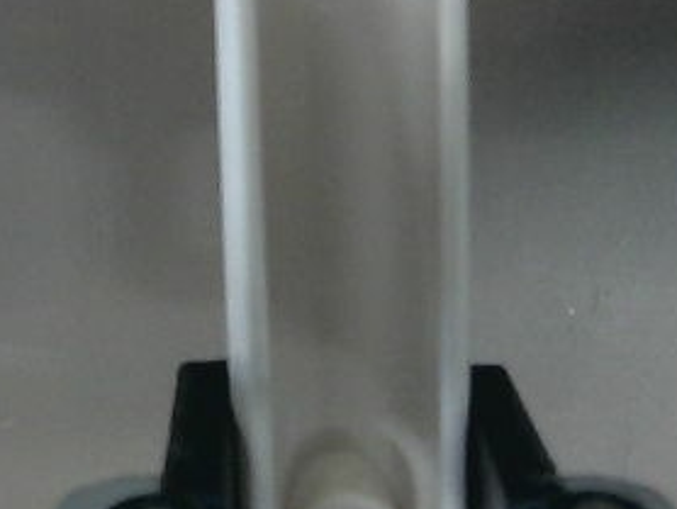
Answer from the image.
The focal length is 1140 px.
the spot at pixel 47,429 camera range: 245 millimetres
the spot at pixel 480,174 depth (from camera): 227 millimetres
line length the spot at pixel 47,429 to the spot at pixel 93,127: 71 millimetres
distance from camera to the spot at pixel 283,373: 151 millimetres
real distance the spot at pixel 675,125 to the spot at pixel 480,174: 39 millimetres
the spot at pixel 93,127 camera distance: 214 millimetres
depth to the spot at pixel 653,166: 231 millimetres
